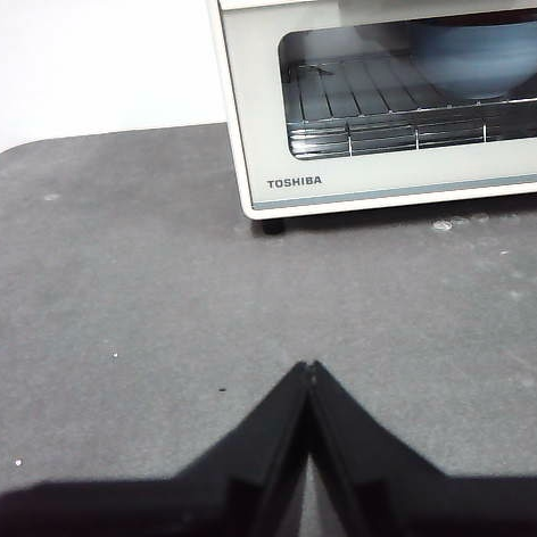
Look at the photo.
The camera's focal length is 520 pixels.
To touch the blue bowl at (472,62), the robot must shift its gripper 115mm right, 84mm up and 278mm forward.
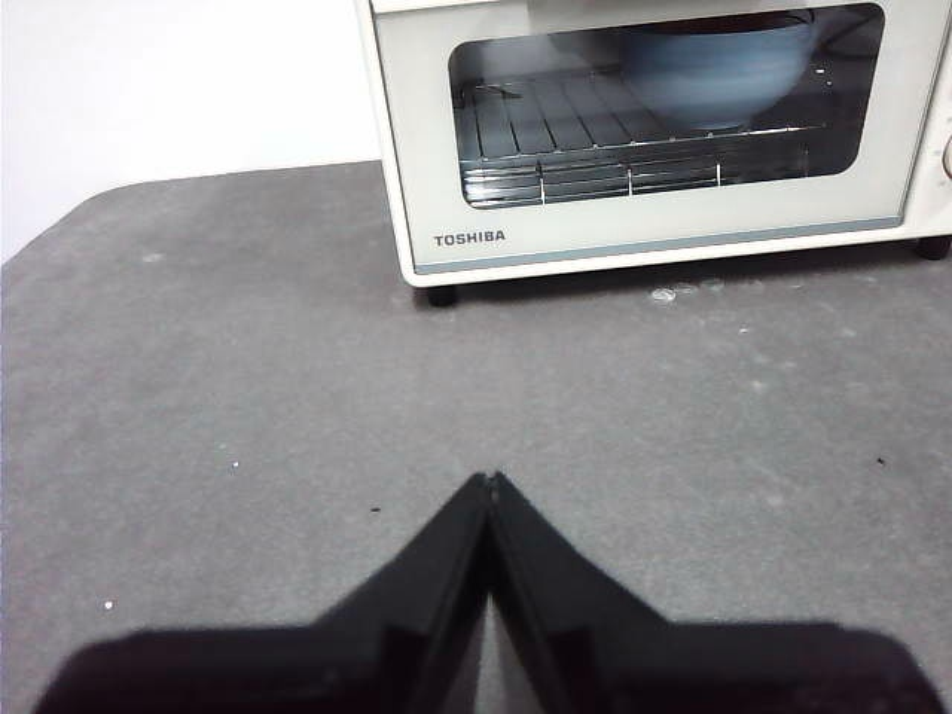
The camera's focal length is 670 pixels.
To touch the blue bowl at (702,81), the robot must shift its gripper 115mm right, 84mm up and 278mm forward.
